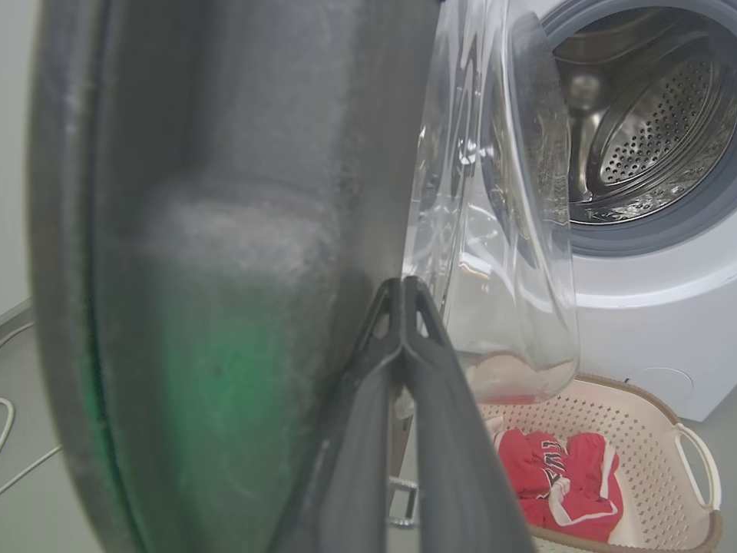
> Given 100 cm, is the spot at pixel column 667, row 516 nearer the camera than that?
yes
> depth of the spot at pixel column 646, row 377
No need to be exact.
58 cm
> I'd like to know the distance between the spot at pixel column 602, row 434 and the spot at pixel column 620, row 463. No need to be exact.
5 cm
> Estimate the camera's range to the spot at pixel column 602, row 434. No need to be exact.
56 cm
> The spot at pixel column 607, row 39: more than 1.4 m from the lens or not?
no
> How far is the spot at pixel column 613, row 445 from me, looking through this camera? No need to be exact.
55 cm
